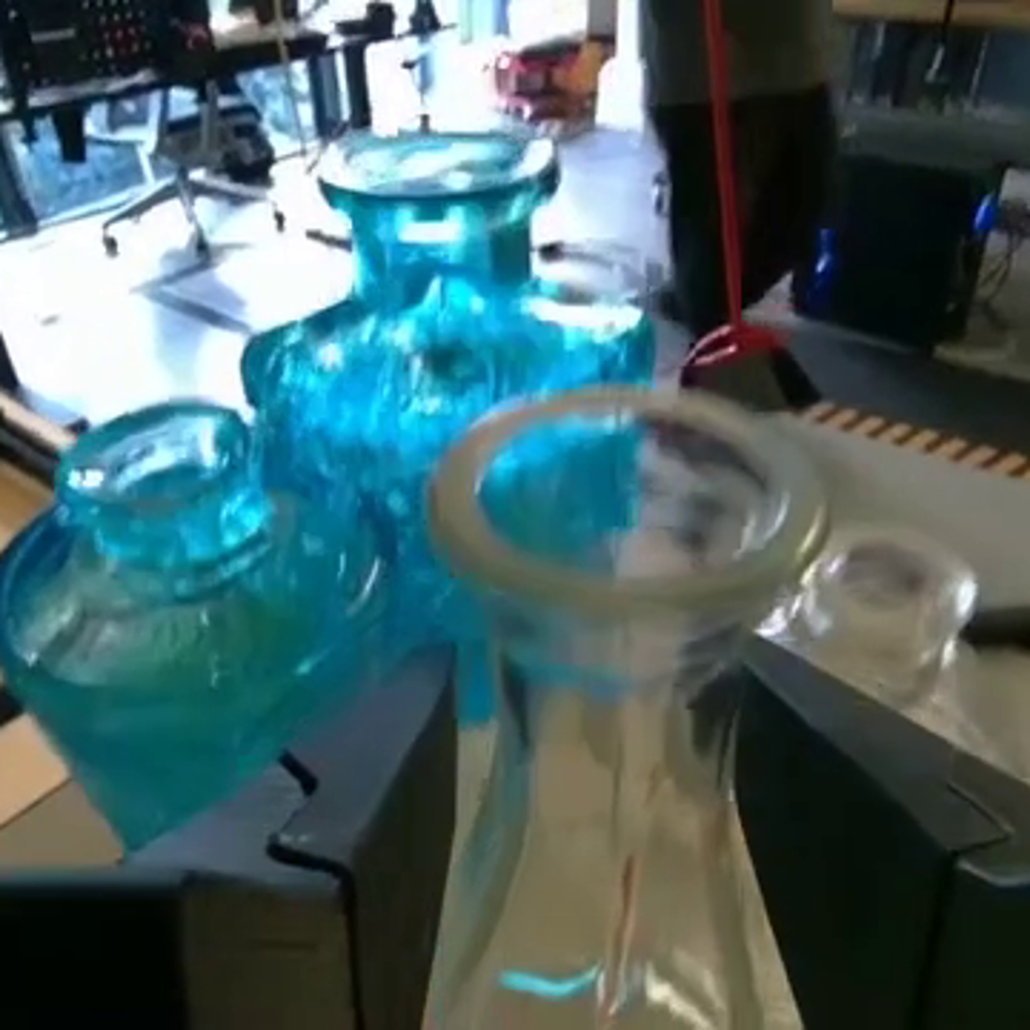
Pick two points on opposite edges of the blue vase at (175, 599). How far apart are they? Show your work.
True span ~ 5.3 cm
Edge pixels: (30, 712), (300, 504)
Span in pixels = sqrt((300 - 30)**2 + (712 - 504)**2) = 341 px
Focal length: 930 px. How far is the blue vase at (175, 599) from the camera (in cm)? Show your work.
Depth = focal length * true span / span in pixels = 930 * 5.3 / 341 = 14.5 cm
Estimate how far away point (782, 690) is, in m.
0.088
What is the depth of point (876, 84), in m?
2.704
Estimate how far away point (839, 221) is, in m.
2.630
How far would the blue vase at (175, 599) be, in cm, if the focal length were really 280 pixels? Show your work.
Depth = focal length * true span / span in pixels = 280 * 5.3 / 341 = 4.4 cm
